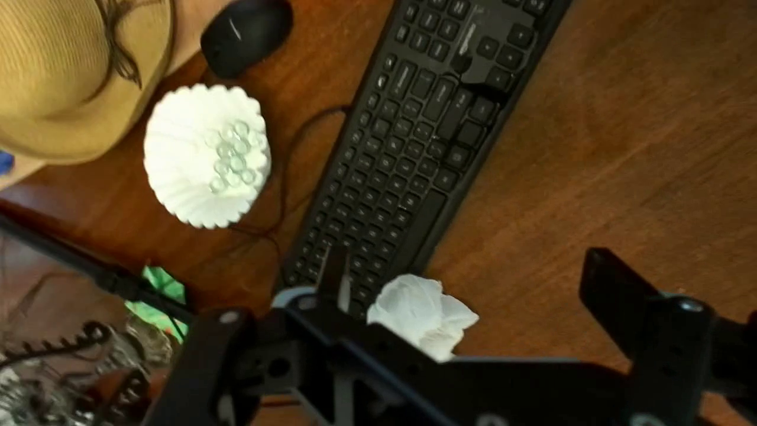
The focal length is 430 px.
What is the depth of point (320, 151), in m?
0.46
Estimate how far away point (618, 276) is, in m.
0.14
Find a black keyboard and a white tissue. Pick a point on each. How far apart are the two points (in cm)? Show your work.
Black keyboard: at (458, 52), depth ~ 38.6 cm
White tissue: at (427, 317), depth ~ 42.4 cm
Difference in the image plane ~ 24.6 cm
Depth difference = 42.4 - 38.6 = 3.8 cm
Distance = sqrt(difference in the image plane**2 + depth difference**2) = sqrt(24.6**2 + 3.8**2) = 24.9 cm
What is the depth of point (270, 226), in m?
0.50
